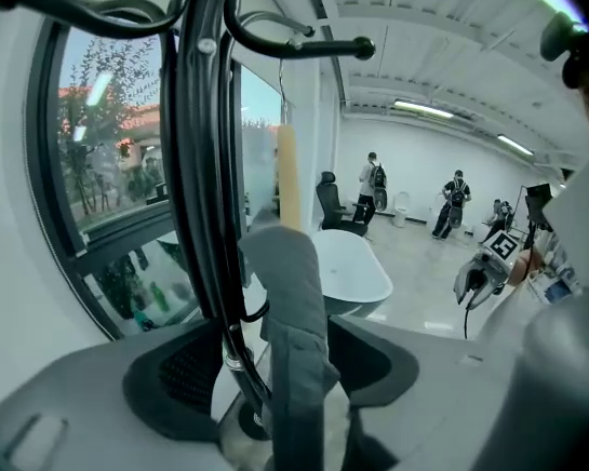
If I'm looking through this camera, how far away is the spot at (362, 249)?
1) 1.60 m 2) 0.97 m

1)

If I'm looking through this camera, how far away is the spot at (346, 231)?
1) 1.84 m 2) 1.10 m

1)

If I'm looking through this camera, how far away is the spot at (343, 103)?
1) 6.41 m 2) 1.42 m 3) 0.67 m 4) 3.02 m

4)

If I'm looking through this camera, how far away is the spot at (413, 314)?
1) 1.42 m 2) 0.92 m

1)

If I'm looking through this camera, how far away is the spot at (391, 209)?
1) 3.66 m 2) 11.81 m 3) 7.99 m 4) 5.40 m

1)

